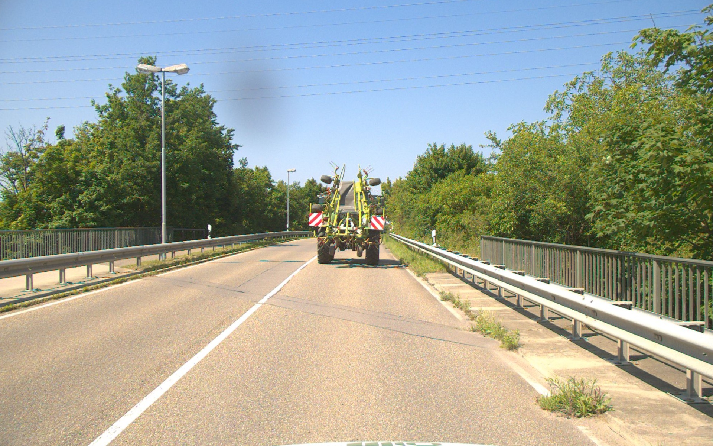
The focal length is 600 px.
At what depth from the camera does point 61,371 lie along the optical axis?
237 inches

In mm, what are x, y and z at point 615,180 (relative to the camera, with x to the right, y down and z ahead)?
(3528, -520, 8361)

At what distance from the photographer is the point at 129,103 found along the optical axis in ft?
117

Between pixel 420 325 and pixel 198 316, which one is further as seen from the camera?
pixel 198 316

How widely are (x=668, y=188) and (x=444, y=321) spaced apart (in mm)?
3775

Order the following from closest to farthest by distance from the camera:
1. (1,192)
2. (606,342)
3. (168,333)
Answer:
(606,342) → (168,333) → (1,192)

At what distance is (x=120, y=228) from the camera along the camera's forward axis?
29743 mm

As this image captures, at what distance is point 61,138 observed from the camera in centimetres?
3277

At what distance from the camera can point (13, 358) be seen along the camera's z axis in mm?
6604

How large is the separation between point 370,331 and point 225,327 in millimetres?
2106

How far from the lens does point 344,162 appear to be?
20.8 metres

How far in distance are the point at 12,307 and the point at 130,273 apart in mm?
6244

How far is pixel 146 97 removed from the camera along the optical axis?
111 feet

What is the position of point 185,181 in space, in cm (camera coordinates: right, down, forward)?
(-1047, -211, 3556)

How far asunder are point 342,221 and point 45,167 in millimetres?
14590

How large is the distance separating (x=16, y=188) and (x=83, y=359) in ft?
98.4

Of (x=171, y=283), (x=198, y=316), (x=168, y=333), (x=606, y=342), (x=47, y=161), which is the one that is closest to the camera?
(x=606, y=342)

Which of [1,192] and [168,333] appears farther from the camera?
[1,192]

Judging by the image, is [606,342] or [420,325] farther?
[420,325]

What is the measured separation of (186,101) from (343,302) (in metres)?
27.8

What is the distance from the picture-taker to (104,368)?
6.16m

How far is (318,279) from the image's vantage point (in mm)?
16219

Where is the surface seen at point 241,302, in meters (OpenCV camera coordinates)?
(-2.29, 1.50, 11.37)
